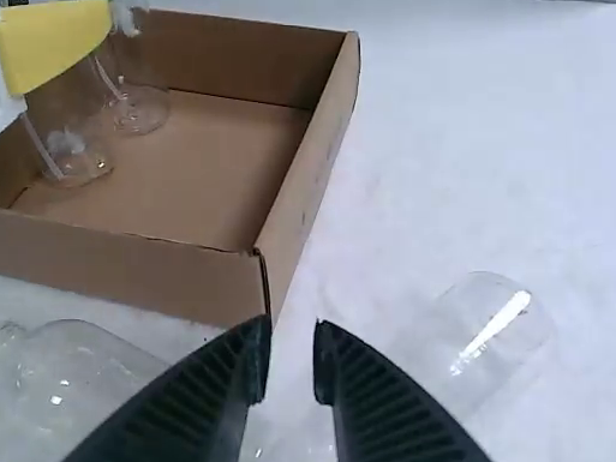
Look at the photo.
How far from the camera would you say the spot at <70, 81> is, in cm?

Approx. 30.0 cm

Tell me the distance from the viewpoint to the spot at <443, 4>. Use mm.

Approx. 407 mm

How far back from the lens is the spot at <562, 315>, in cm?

Approx. 23.0 cm

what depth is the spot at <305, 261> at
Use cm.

Approx. 25.2 cm

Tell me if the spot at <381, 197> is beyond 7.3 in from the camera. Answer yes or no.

Yes

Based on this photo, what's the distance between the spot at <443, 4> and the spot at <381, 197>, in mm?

Approx. 207 mm

